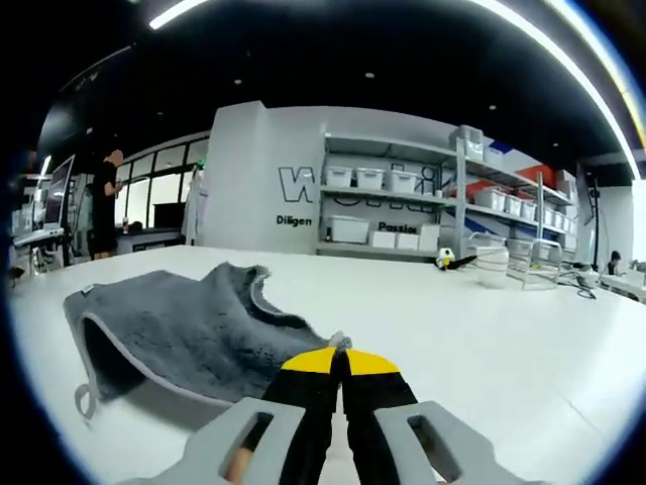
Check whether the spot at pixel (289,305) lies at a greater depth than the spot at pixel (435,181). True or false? False.
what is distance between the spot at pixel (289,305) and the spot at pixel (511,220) 11.3 feet.
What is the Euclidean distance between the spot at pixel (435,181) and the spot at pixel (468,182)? 1.8 feet.
